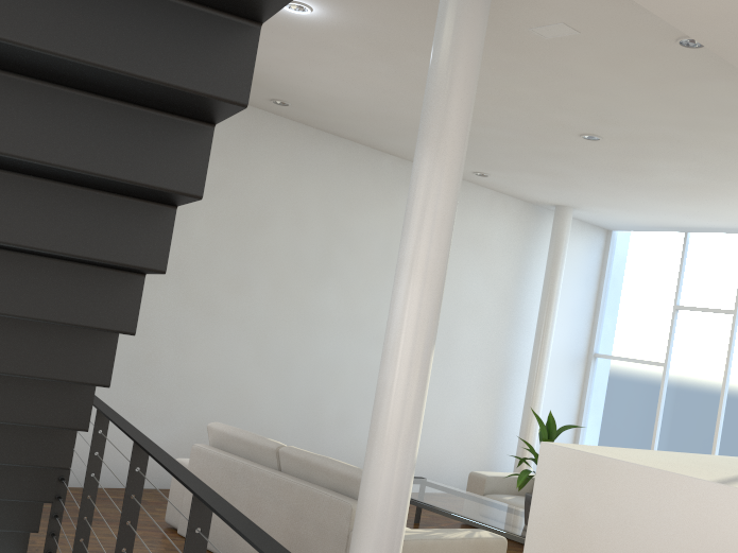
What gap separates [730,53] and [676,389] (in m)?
5.03

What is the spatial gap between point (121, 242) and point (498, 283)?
18.0 ft

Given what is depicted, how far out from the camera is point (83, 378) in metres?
2.70

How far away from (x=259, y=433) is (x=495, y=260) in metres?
2.46

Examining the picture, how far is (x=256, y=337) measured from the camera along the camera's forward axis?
6058 millimetres

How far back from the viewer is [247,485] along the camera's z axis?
4188 mm

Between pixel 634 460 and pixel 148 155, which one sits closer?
pixel 148 155

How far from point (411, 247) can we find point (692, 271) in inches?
223

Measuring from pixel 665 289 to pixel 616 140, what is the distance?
3.01 m

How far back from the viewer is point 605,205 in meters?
7.19

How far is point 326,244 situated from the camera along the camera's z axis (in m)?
6.38

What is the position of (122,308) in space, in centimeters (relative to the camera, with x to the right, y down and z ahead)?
(-64, 8, 250)

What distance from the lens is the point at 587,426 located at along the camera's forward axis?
822 centimetres

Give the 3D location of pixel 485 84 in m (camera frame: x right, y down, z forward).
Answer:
(0.57, -0.93, 4.61)

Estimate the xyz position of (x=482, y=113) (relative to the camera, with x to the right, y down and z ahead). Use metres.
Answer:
(0.62, -0.89, 5.15)

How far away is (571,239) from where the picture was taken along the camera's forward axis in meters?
8.05

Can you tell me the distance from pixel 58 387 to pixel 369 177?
12.9 feet

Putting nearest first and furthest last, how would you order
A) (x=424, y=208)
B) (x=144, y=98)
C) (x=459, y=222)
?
(x=144, y=98) < (x=424, y=208) < (x=459, y=222)

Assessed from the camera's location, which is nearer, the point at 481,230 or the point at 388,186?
the point at 388,186

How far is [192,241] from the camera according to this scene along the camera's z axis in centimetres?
574

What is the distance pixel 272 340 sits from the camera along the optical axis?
242 inches

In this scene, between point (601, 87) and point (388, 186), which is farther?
point (388, 186)

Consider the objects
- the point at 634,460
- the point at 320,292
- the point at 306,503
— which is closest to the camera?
the point at 634,460
